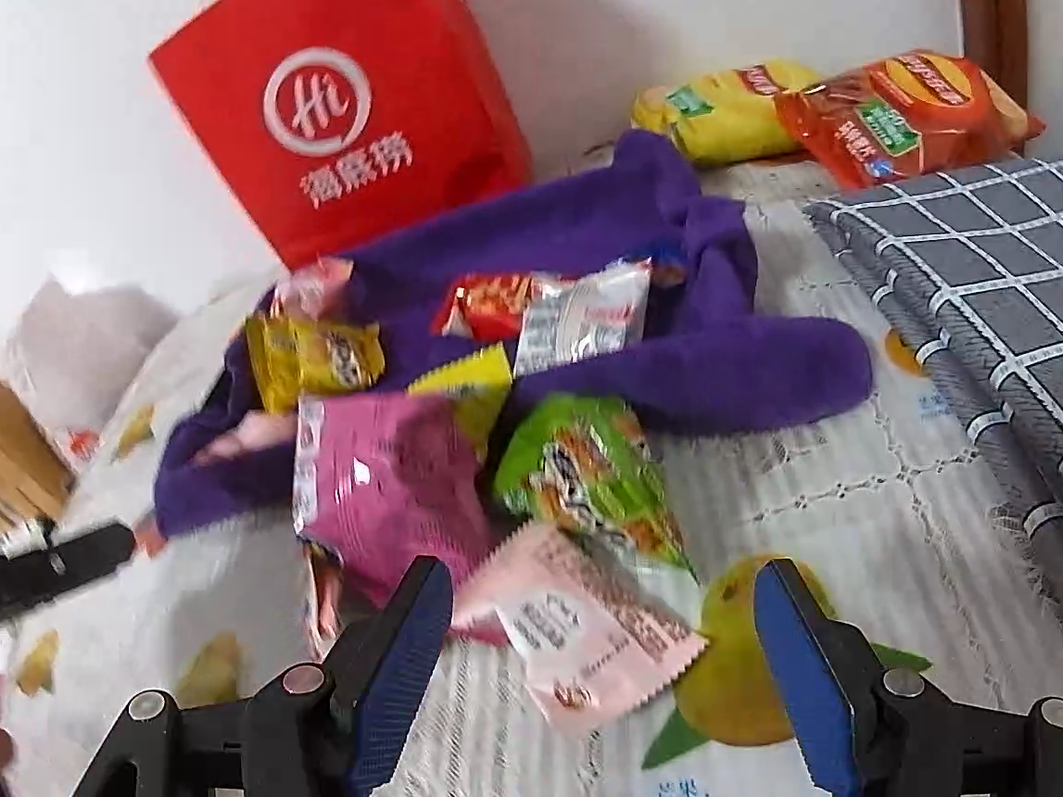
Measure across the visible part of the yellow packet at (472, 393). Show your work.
Physical span ≈ 3.1 cm
Opposite edges: (453, 414), (507, 357)
Apparent span = sqrt((507 - 453)^2 + (414 - 357)^2) = 79 px
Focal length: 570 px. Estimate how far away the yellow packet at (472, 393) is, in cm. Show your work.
Distance from the camera = focal length * physical span / apparent span = 570 * 3.1 / 79 = 22.4 cm
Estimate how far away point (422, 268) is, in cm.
38.7
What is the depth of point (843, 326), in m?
0.22
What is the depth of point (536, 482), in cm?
19.3
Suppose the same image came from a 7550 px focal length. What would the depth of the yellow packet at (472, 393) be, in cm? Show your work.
Distance from the camera = focal length * physical span / apparent span = 7550 * 3.1 / 79 = 296.3 cm
